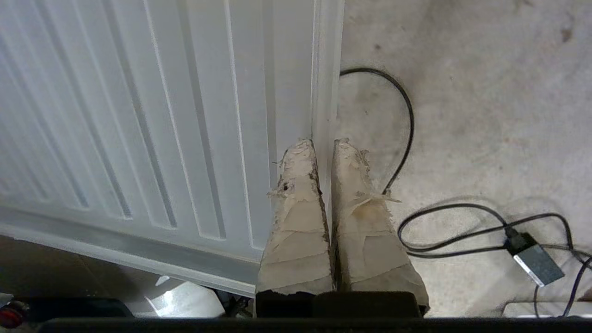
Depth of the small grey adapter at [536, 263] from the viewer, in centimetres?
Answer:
52.0cm.
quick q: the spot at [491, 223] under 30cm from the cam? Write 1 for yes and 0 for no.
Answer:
0
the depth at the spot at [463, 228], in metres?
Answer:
I'd say 0.542m.
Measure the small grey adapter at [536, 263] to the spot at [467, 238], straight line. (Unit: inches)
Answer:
That's roughly 4.5in.
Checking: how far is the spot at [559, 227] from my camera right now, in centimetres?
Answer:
It's roughly 53.9cm from the lens.
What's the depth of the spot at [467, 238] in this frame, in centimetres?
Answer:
The spot at [467, 238] sits about 55.1cm away.
